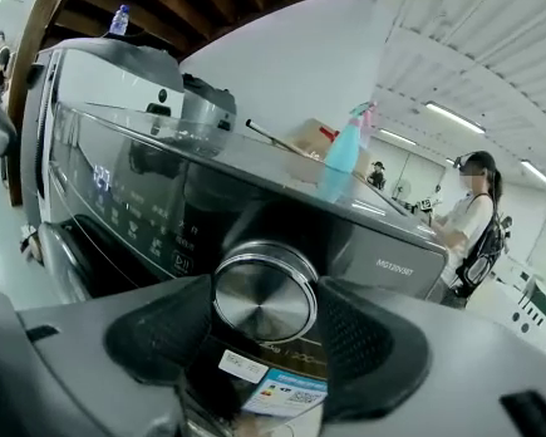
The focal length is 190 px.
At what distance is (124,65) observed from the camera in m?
0.368

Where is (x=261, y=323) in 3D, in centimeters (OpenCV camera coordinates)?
(-0.6, 6.0, 10.4)

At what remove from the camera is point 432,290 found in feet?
0.337

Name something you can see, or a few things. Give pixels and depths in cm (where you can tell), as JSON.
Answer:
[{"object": "dial", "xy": [265, 291], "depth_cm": 9.7}, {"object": "washing machine", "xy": [132, 191], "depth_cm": 12.7}, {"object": "label", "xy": [288, 384]}]

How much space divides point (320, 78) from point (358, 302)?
1710mm

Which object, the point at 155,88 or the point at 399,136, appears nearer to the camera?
the point at 155,88

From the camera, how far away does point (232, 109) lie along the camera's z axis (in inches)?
48.22

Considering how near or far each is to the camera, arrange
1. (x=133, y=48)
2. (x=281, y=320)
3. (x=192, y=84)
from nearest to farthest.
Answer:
(x=281, y=320) → (x=133, y=48) → (x=192, y=84)

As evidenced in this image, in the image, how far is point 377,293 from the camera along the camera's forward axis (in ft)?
0.240

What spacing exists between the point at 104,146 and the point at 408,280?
265 mm

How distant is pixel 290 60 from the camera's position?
1232 millimetres

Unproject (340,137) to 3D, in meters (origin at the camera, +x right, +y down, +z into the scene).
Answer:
(0.185, -0.213, 0.463)

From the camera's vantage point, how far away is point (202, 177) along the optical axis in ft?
0.366

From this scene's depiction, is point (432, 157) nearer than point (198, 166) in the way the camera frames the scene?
No

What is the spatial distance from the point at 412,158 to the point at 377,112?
2.628m

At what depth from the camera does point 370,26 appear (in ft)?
3.298

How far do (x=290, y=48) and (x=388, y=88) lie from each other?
114.89 inches

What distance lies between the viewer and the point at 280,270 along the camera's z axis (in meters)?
0.093
